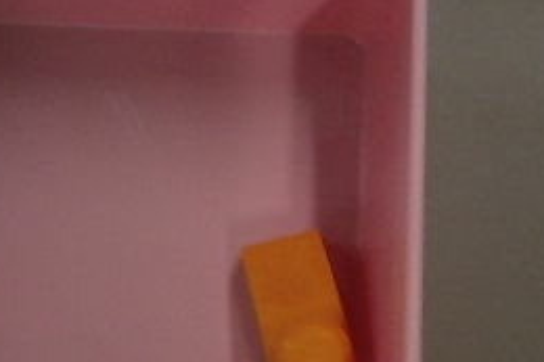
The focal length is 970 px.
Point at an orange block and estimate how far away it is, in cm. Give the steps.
Pixel: (289, 277)
Endpoints: (261, 329), (342, 309)
Apparent size = √((342 − 261)² + (329 − 309)²) = 83 px
Physical size ≈ 3.0 cm
Depth = focal length × physical size / apparent size = 970 × 3.0 / 83 = 35.1 cm
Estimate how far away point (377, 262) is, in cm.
35.2
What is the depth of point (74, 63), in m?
0.407
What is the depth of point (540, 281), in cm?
40.0
